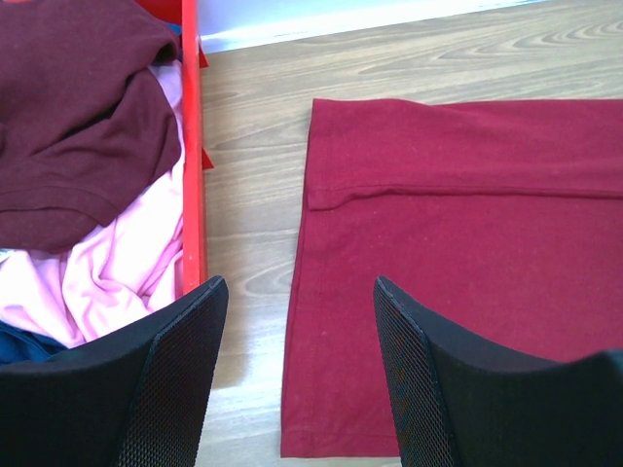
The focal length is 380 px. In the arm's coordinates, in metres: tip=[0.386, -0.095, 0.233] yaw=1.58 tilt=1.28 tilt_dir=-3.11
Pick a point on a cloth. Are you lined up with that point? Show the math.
Cloth: at (483, 204)
Going straight down, the gripper lands at: (321, 350)
Offset right in the picture ≈ 0.164 m
Offset up in the picture ≈ 0.138 m
Picture right, in the arm's axes = (cos(yaw), sin(yaw)) = (cos(1.58), sin(1.58)) = (-0.009, 1.000)
Picture up, in the arm's axes = (-sin(yaw), cos(yaw)) = (-1.000, -0.009)
Move = offset right × picture right + offset up × picture up = 0.164 × (-0.009, 1.000) + 0.138 × (-1.000, -0.009) = (-0.139, 0.163) m
Target = tip + move = (0.386, -0.095) + (-0.139, 0.163) = (0.247, 0.068) m
Distance to move = √((-0.139)² + 0.163²) = 0.214 m
Lined up (within 0.02 m)? 0.214 ≥ 0.02, so no
